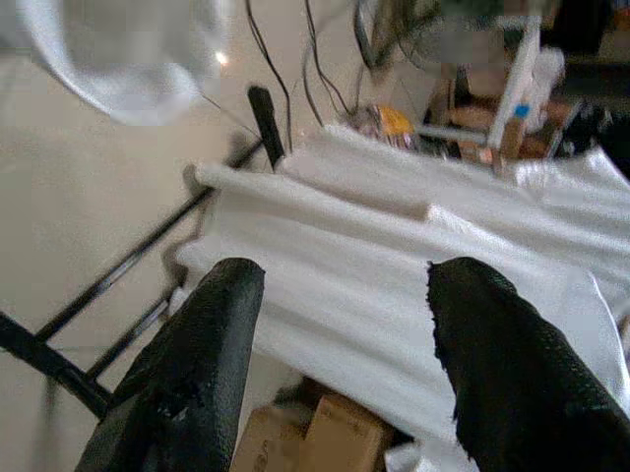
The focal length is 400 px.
Q: Does point [336, 167] fall at a range of less than 200 centimeters from the camera?
a. Yes b. No
A: a
Q: What distance separates point [418, 434] from the camera?
a. 117.8 centimeters b. 32.9 centimeters c. 17.4 centimeters d. 62.3 centimeters
A: d
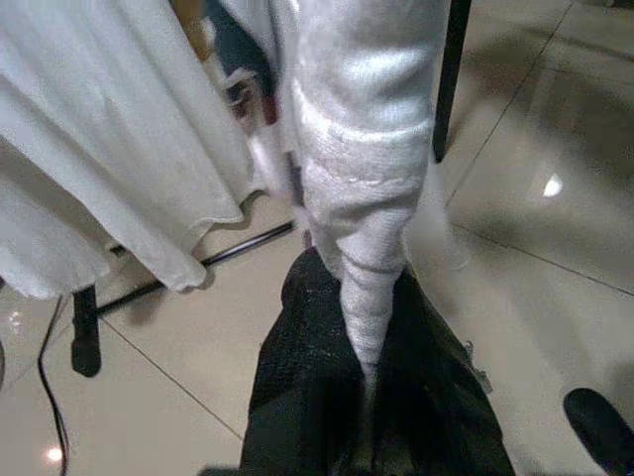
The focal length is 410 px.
Q: Does point [116, 146] fall at a range of less than 150 centimeters from the camera?
a. Yes b. No
A: a
Q: What distance separates point [552, 267] from the camera?
a. 74.5 centimeters b. 40.5 centimeters
A: a
